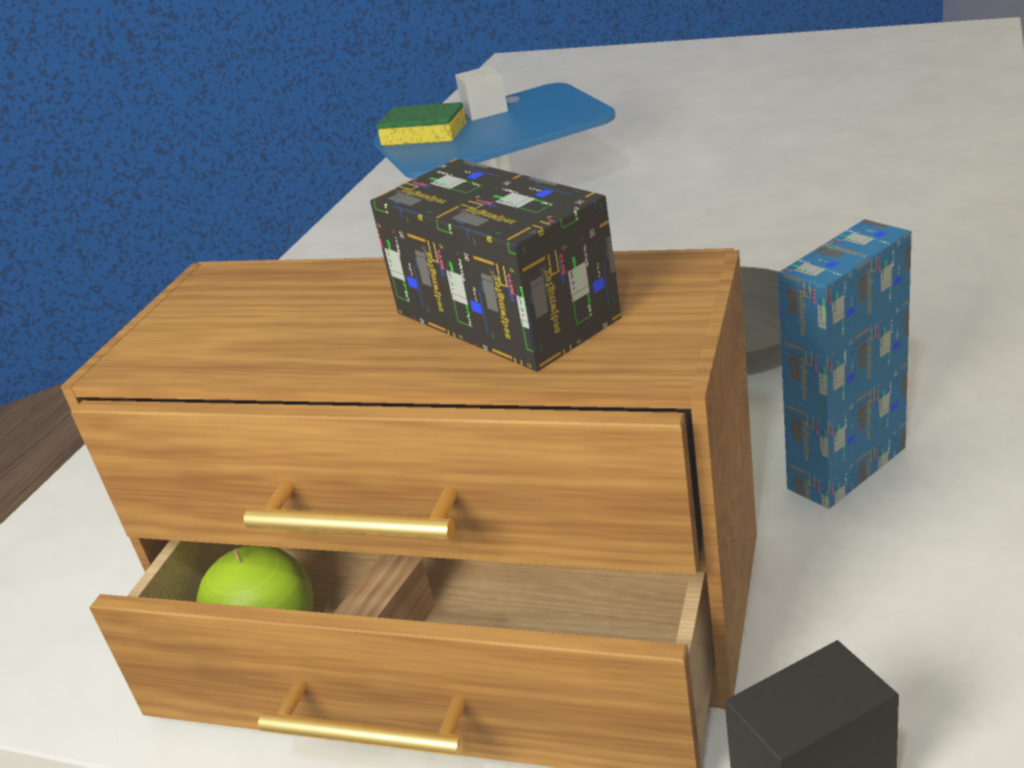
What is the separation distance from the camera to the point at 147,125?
300.1 centimetres

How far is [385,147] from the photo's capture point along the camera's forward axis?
1.250 m

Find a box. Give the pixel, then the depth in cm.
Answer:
(845, 359), 73.6 cm

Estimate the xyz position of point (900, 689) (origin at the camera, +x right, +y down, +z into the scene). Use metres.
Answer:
(0.227, 0.178, 0.646)

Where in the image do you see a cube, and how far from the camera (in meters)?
(481,92), 1.266 meters

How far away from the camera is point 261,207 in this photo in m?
3.248

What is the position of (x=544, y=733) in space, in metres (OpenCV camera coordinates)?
(0.018, 0.194, 0.615)

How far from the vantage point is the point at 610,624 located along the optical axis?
715 mm

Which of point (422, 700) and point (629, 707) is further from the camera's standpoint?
point (422, 700)

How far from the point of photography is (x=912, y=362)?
3.035 feet

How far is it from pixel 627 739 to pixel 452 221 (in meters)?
0.293

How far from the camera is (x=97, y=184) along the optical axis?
3.001m

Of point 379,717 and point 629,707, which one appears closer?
point 629,707

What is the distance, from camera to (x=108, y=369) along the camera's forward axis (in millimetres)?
665

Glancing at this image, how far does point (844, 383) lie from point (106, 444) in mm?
474

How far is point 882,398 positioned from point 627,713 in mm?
327

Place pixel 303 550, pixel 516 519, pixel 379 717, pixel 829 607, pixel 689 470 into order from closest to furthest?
pixel 689 470 < pixel 516 519 < pixel 379 717 < pixel 829 607 < pixel 303 550

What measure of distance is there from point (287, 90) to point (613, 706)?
283.5 centimetres

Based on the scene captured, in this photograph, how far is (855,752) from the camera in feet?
1.816
